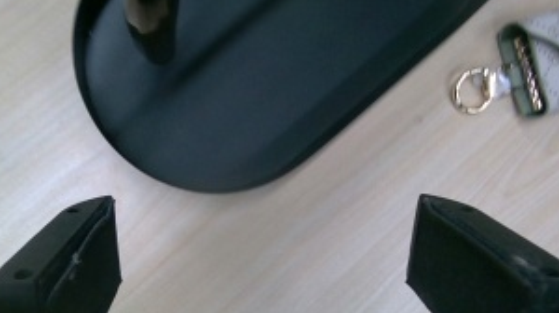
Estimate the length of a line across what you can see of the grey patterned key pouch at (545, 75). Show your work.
Actual span: about 6.0 cm
Opposite edges: (528, 20), (556, 111)
Span in the image = sqrt((556 - 528)^2 + (111 - 20)^2) = 95 px
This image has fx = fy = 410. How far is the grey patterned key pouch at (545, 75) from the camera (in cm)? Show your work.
Depth = focal length * actual span / span in the image = 410 * 6.0 / 95 = 25.9 cm
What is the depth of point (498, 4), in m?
0.270
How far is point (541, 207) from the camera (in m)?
0.277
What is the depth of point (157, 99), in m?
0.241
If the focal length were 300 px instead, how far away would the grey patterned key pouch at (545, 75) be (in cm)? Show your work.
Depth = focal length * actual span / span in the image = 300 * 6.0 / 95 = 18.9 cm
